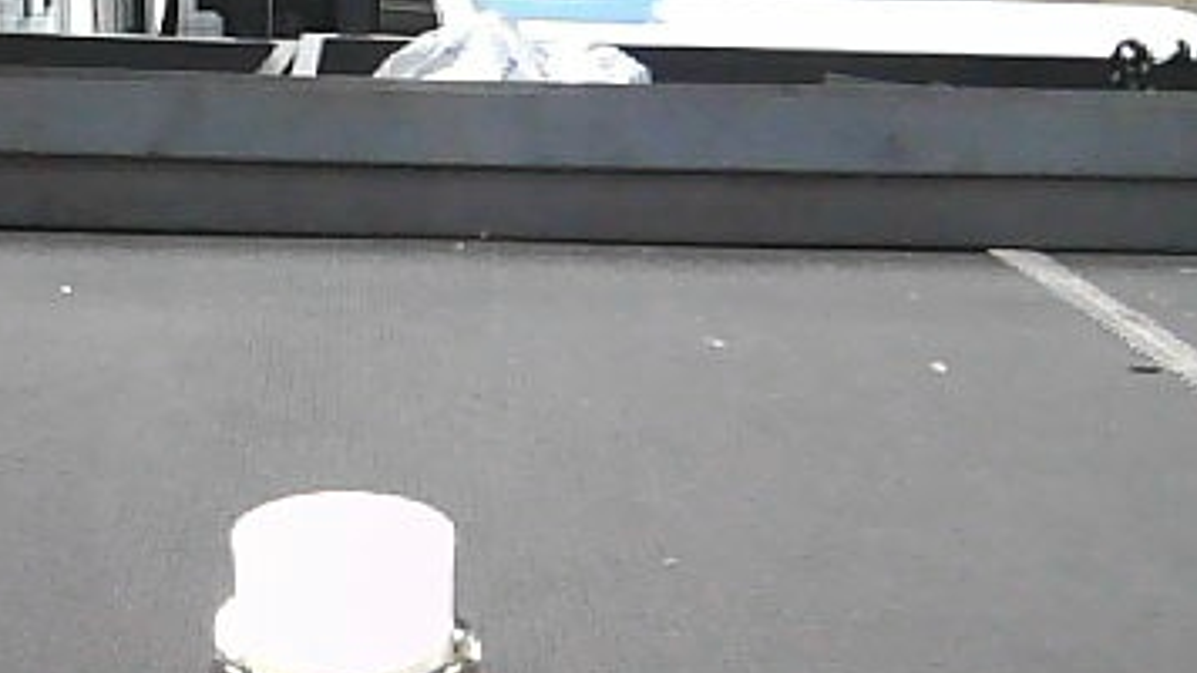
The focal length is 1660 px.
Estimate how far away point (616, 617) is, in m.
0.481
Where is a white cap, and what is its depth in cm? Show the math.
Pixel: (344, 570)
Edge pixels: (237, 590), (452, 590)
Apparent span = 452 - 237 = 215 px
Actual span ≈ 3.8 cm
Distance from the camera = focal length · actual span / apparent span = 1660 · 3.8 / 215 = 29.3 cm
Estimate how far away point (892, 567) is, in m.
0.518
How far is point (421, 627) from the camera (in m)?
0.284
